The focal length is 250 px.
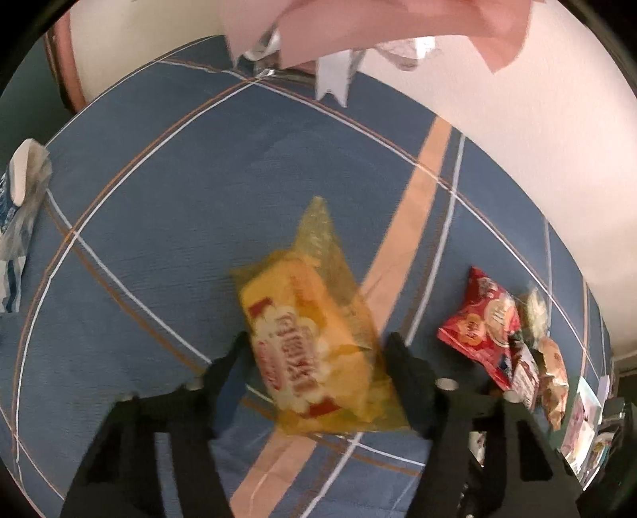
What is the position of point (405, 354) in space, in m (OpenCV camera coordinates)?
(0.036, 0.033, 0.091)

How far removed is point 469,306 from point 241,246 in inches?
5.82

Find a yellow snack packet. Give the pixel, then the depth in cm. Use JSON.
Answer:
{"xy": [314, 339], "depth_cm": 7.9}

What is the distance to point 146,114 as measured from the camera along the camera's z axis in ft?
0.505

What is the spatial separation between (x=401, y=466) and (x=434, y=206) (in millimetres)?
199

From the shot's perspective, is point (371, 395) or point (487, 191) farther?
point (487, 191)

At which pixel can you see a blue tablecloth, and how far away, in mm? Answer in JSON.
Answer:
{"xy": [198, 179], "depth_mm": 144}

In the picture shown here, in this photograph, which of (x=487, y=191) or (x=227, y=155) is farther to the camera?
(x=487, y=191)

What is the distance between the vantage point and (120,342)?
10.2cm

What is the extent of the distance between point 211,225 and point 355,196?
100mm

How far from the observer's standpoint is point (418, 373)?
0.255 feet

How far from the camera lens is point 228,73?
193mm

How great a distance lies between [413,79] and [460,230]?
22.6 centimetres

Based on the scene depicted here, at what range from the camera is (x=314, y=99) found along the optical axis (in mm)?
199

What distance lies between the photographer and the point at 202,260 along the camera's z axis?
0.129 m

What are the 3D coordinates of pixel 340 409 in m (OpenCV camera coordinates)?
(0.009, 0.048, 0.077)

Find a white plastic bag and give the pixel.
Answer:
[20,207]

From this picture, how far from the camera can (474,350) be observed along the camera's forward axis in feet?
0.390

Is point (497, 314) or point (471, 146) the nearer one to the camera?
point (497, 314)

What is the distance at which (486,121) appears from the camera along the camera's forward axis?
222 millimetres
